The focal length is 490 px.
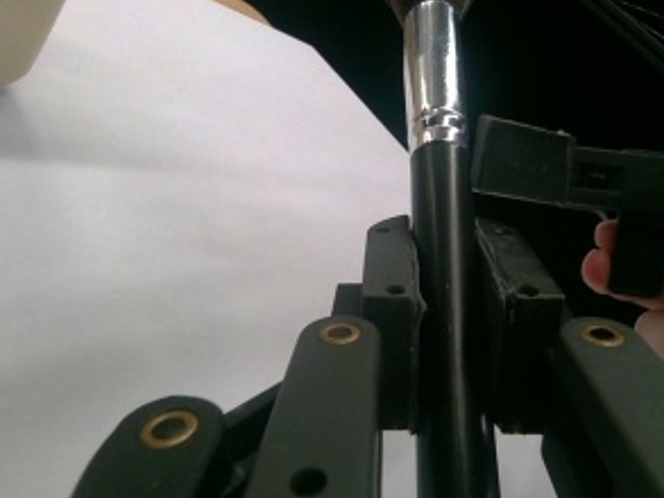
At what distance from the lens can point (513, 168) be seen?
0.511 ft

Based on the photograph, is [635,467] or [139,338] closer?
[635,467]

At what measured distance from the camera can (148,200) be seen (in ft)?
0.686

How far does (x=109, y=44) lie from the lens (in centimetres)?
28.2

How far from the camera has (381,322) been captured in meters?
0.075

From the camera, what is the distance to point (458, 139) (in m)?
0.091

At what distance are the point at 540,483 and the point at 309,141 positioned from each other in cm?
26.8

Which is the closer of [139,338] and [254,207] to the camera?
[139,338]

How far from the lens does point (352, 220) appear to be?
0.319m

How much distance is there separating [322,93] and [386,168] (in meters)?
0.106

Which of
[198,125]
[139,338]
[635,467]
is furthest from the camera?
[198,125]

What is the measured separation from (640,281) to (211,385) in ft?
0.504

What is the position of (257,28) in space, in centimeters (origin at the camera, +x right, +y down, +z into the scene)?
(-7.1, -21.5, 49.0)

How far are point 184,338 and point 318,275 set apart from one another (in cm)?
9.1

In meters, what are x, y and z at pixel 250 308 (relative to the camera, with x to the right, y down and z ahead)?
(-0.032, 0.024, 0.201)

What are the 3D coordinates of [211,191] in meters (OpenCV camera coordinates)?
(-0.056, -0.027, 0.242)

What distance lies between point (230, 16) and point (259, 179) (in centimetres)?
25.3

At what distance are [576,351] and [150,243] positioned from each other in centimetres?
16.4

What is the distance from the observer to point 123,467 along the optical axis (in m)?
0.053

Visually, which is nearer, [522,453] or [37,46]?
[37,46]

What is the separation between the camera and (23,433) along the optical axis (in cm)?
12.2

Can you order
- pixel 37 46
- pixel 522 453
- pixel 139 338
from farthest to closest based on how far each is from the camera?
pixel 522 453 → pixel 37 46 → pixel 139 338

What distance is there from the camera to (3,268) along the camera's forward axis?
149mm
